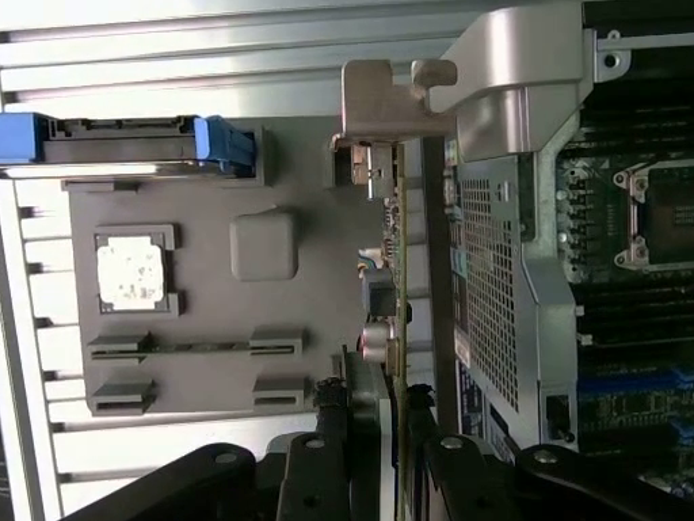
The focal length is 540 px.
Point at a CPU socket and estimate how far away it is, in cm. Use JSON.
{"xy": [686, 204], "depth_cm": 36.5}
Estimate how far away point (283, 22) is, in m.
0.37
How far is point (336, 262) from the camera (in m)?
0.38
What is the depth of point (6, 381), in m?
0.39
